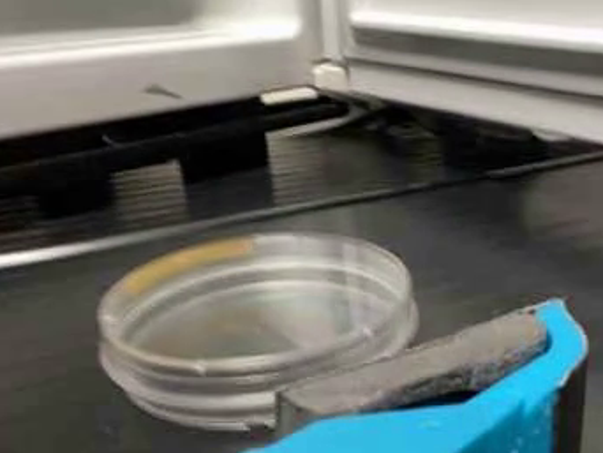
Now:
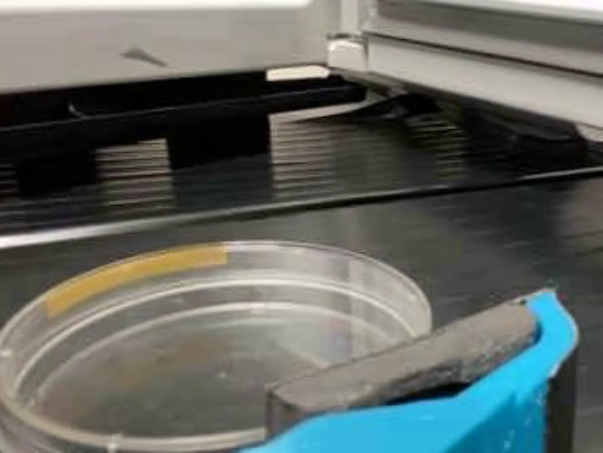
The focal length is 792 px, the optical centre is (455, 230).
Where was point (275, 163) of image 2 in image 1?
[274, 173]
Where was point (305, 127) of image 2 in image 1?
[298, 142]
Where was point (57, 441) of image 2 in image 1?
[158, 368]
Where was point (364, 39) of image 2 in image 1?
[345, 64]
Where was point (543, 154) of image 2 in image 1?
[503, 152]
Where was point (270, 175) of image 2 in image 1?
[270, 184]
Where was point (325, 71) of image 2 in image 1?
[313, 92]
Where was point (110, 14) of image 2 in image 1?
[132, 59]
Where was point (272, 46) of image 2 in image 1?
[266, 74]
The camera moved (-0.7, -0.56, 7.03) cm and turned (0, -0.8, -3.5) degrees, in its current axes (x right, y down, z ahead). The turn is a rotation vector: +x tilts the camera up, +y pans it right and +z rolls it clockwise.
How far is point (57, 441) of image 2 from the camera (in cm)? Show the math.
Match in image 1: (158, 368)
Lens distortion: small
Corrected for the turn = (158, 368) rotated by (0, 0.8, 3.5) degrees = (163, 349)
Shift in x = 163 - 57 = 106 px
Pixels from centre = 163 - 455 = -292 px
Depth = (focal length · move right - pixels from centre · move ahead) / shift = (792 · (-0.7) - (-292) · 7.03) / 106 = (-554.4 - (-2052.76)) / 106 = 1498.36 / 106 = 14.1 cm
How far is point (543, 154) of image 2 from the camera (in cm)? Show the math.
Match in image 1: (503, 152)
Lens distortion: small
Corrected for the turn = (503, 152) rotated by (0, 0.8, 3.5) degrees = (519, 155)
Shift in x = 519 - 543 = -24 px
Pixels from centre = 519 - 455 = 64 px
Depth = (focal length · move right - pixels from centre · move ahead) / shift = (792 · (-0.7) - 64 · 7.03) / (-24) = (-554.4 - 449.92) / (-24) = -1004.32 / (-24) = 41.8 cm
